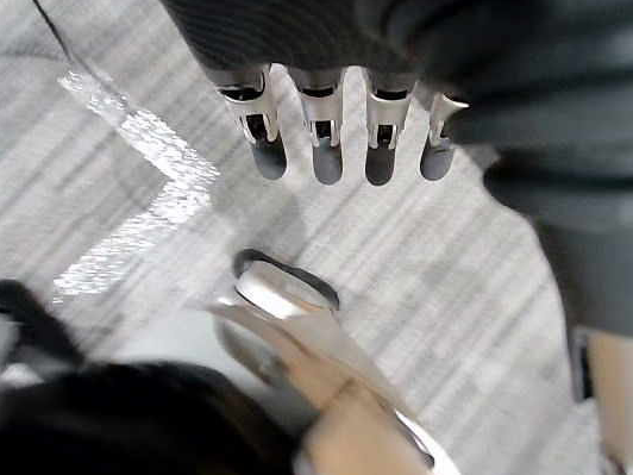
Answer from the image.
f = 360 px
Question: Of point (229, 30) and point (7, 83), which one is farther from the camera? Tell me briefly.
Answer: point (7, 83)

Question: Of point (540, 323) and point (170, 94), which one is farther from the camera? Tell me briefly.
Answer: point (540, 323)

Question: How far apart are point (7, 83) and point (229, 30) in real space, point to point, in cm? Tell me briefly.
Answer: roughly 62.3 cm

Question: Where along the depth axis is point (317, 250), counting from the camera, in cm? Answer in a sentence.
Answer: Its depth is about 56.9 cm.

